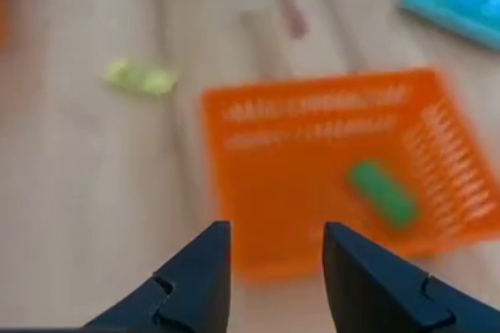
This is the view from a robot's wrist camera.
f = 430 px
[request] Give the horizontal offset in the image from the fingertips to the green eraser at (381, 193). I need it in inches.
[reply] 3.0 inches right.
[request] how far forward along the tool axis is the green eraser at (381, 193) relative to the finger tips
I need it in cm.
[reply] ~15.4 centimeters.
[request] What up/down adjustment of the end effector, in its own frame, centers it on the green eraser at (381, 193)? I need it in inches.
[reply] 2.2 inches down.
